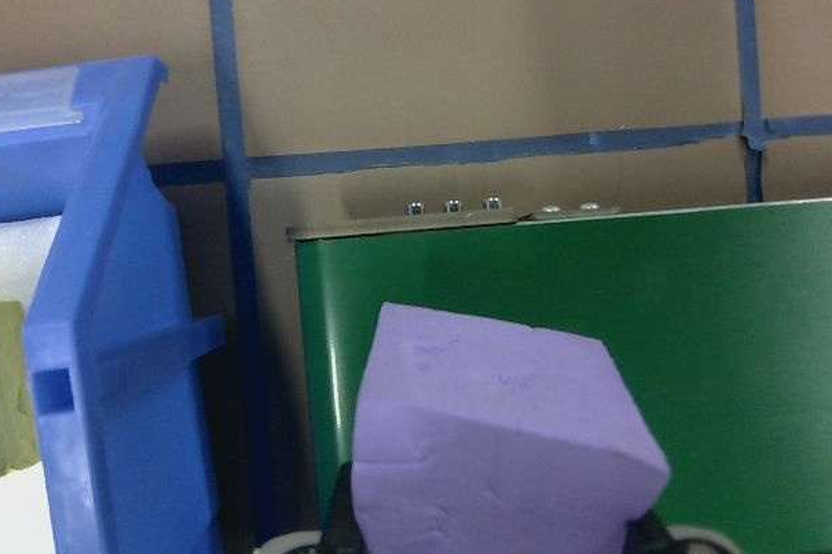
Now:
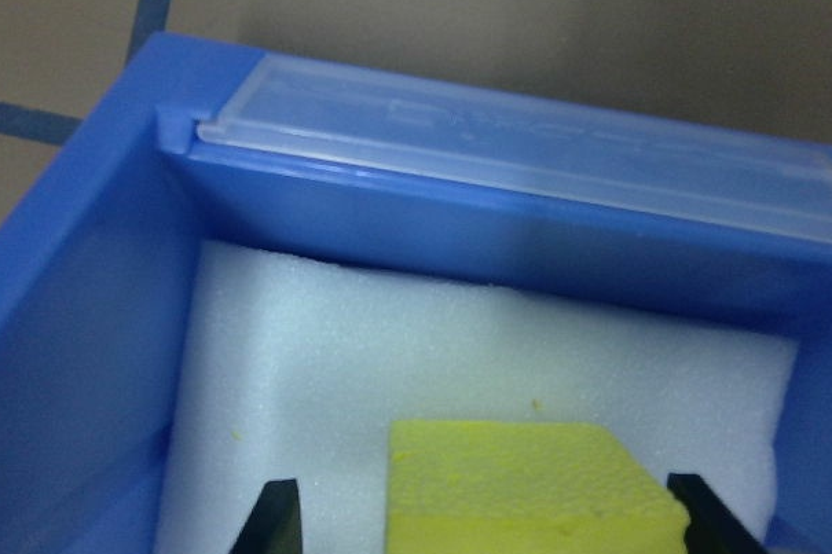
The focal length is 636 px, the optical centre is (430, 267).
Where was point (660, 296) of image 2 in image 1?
[25, 199]
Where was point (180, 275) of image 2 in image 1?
out of view
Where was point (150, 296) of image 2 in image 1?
out of view
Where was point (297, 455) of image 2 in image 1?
out of view
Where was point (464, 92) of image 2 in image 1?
out of view
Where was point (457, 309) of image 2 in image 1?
out of view
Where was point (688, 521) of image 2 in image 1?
on the gripper
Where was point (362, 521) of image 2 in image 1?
out of view
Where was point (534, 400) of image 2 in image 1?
out of view
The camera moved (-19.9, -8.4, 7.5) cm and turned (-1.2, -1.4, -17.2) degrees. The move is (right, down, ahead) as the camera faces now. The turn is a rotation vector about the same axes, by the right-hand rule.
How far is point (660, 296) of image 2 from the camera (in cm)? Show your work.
In image 1: (25, 199)
Lens distortion: small
With the camera's turn undone = (25, 199) rotated by (1.2, 1.4, 17.2) degrees = (84, 73)
Parallax in x = 84 - 660 = -576 px
Pixels from centre = 84 - 430 = -346 px
Depth = (focal length * move right - pixels from centre * move ahead) / parallax = (636 * (-19.9) - (-346) * 7.5) / (-576) = (-12656.4 - (-2595)) / (-576) = -10061.4 / (-576) = 17.5 cm
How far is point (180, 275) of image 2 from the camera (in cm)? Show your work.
In image 1: out of view, so can't triangulate
Estimated depth ~ 16.2 cm
